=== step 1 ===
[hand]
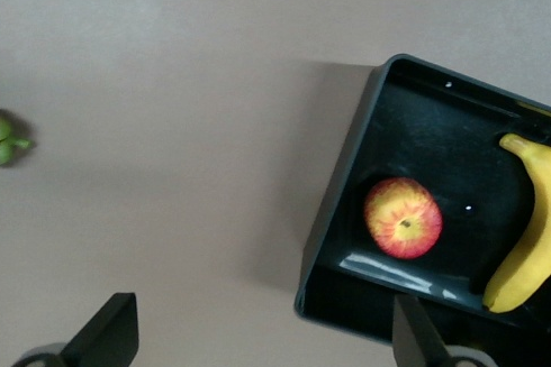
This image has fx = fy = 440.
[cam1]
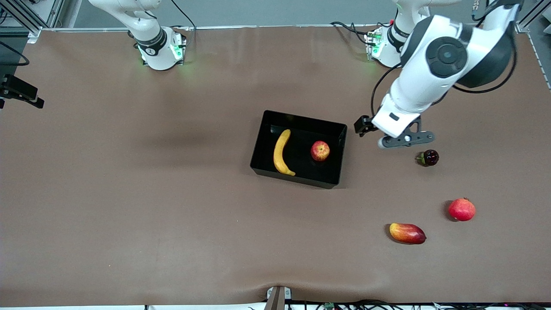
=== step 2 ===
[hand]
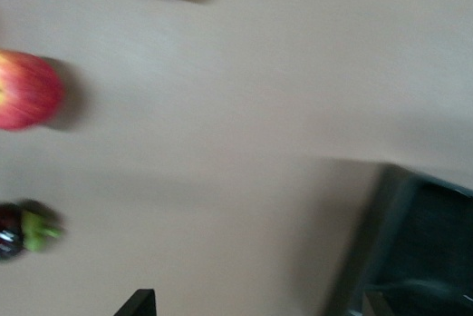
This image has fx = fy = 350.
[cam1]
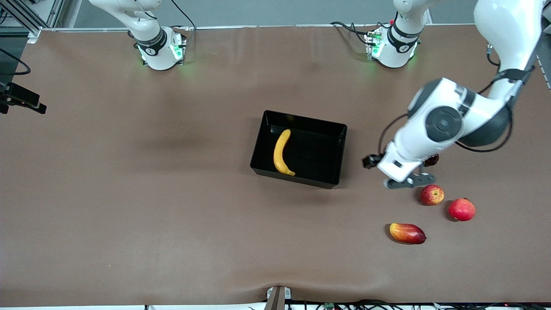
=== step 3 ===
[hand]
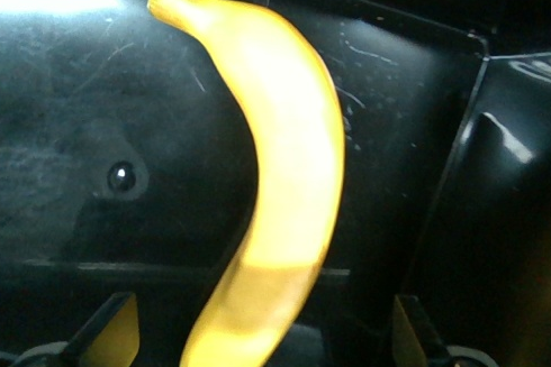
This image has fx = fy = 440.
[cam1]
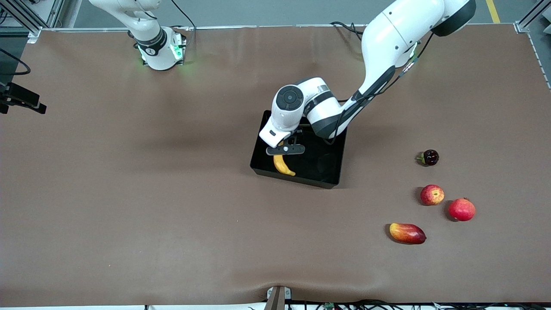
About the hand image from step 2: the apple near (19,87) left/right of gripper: left
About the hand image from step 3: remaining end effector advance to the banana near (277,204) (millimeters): 8
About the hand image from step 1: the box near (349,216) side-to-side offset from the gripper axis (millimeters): right 71
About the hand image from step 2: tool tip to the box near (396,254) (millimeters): 260
